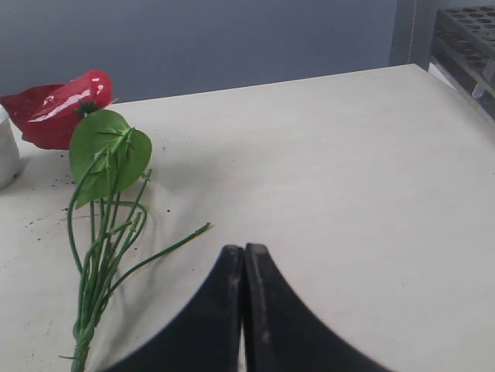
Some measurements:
**Question:** Along the approach direction, how far is the green leaf @ [104, 131] past the fingertips?
**Answer:** Approximately 10.6 in

**Question:** Along the approach direction, how far is the red flower past the fingertips?
**Answer:** Approximately 13.2 in

**Question:** How far to the side of the end effector does the red flower lie?
**Answer:** 8.9 in left

